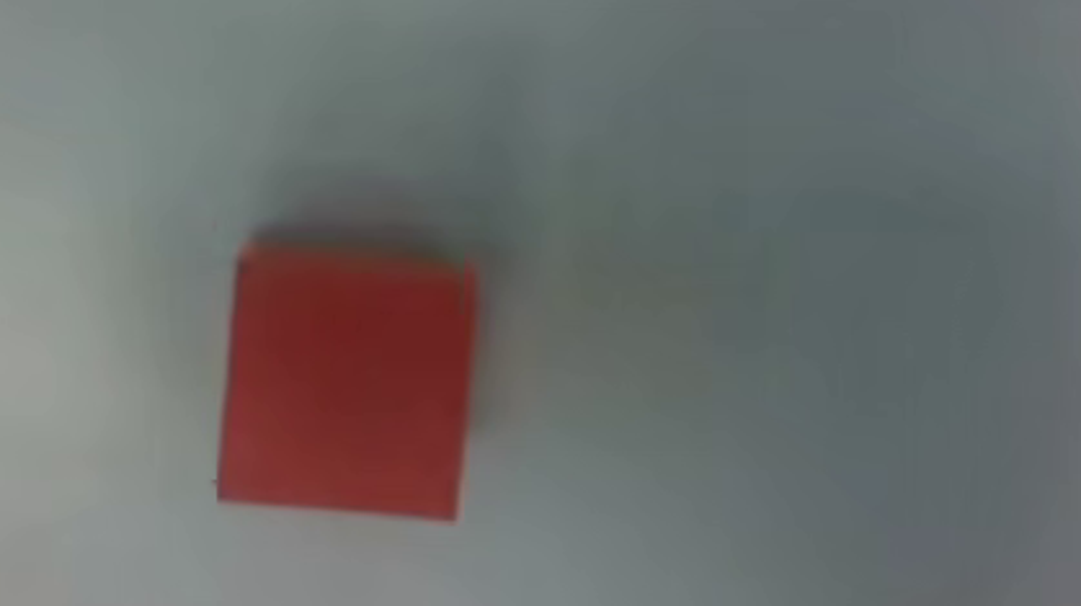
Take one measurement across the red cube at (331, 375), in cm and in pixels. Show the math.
Actual size ≈ 3.9 cm
Edges: (228, 365), (469, 390)
Size in the image = √((469 − 228)² + (390 − 365)²) = 242 px
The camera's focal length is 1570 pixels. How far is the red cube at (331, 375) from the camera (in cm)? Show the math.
Distance from the camera = focal length × actual size ÷ size in the image = 1570 × 3.9 ÷ 242 = 25.3 cm
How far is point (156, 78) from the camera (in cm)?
28.8
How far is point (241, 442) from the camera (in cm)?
25.1
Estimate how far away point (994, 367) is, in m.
0.30
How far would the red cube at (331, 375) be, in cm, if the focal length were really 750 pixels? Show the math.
Distance from the camera = focal length × actual size ÷ size in the image = 750 × 3.9 ÷ 242 = 12.1 cm
